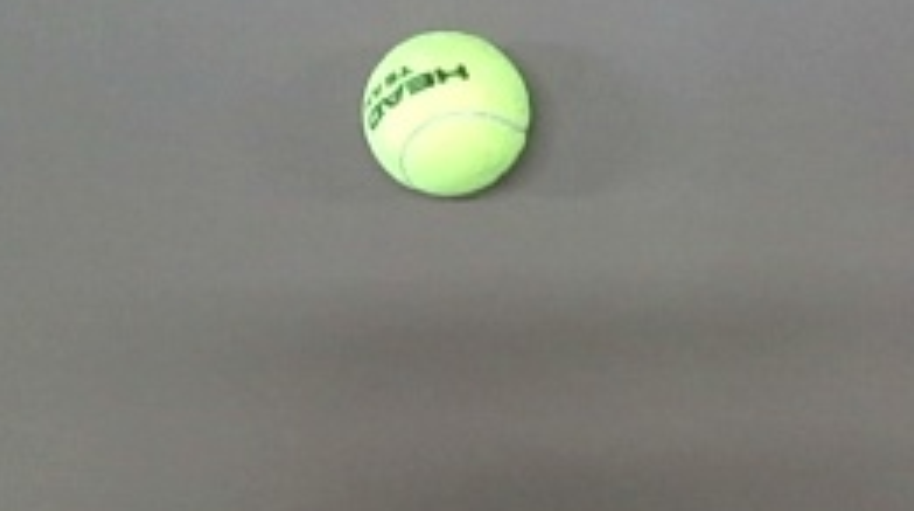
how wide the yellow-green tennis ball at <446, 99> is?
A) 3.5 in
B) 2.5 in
B
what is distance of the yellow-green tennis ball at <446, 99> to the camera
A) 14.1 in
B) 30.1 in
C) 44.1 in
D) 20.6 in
D
